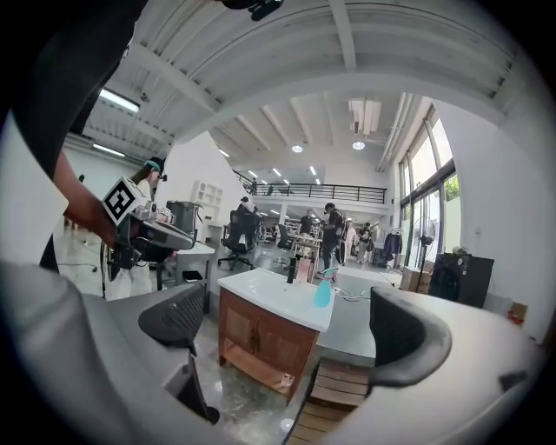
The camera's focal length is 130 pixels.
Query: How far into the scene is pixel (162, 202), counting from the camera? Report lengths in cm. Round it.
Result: 260cm.
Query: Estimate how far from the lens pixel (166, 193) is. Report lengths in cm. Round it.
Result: 268cm.
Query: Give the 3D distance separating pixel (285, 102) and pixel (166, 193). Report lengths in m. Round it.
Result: 6.27m.
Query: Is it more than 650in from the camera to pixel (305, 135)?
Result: No.
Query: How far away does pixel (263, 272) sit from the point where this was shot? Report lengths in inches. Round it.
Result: 40in.
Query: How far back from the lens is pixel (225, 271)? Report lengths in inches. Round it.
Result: 86in.
